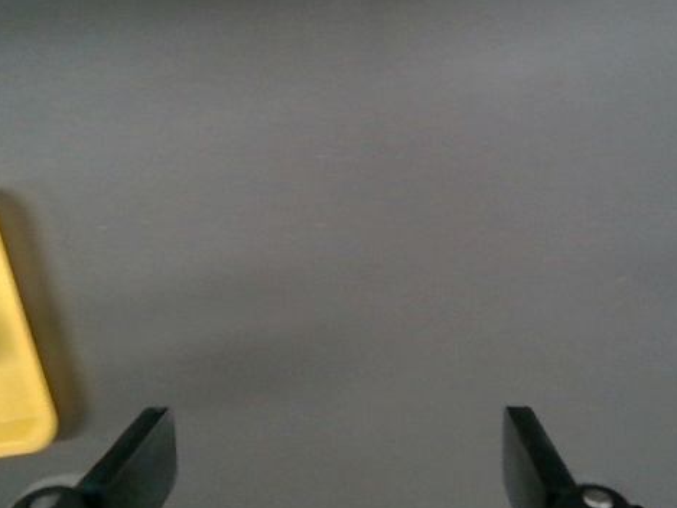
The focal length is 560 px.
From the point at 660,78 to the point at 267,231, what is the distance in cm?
37.8

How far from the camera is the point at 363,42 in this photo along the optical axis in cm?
47.8

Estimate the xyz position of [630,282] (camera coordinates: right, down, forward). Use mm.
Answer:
(276, 27, 517)

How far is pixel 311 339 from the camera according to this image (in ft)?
1.794

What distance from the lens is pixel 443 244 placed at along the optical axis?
20.36 inches

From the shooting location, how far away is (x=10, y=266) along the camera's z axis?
0.544 meters

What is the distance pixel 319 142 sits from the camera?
0.501 m

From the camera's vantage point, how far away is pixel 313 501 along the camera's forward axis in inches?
23.21

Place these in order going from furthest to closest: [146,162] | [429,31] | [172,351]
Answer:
[172,351] > [146,162] > [429,31]

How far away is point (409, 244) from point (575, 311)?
173 millimetres

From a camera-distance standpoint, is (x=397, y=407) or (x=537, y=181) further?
(x=397, y=407)

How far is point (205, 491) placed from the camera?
0.593m

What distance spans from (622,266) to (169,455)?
1.566ft

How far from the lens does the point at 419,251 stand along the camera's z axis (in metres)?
0.520

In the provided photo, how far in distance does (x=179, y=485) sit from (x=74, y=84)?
408mm

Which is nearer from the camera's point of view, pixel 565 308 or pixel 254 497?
pixel 565 308

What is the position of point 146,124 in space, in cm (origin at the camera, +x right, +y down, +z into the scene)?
(-17.3, -11.7, 50.6)

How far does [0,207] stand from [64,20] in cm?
18.2

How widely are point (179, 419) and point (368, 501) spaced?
0.211m

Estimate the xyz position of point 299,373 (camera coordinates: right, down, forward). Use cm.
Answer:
(-3.8, 11.6, 55.6)

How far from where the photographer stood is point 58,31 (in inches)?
19.31

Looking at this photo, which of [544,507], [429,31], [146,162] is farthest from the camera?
[146,162]
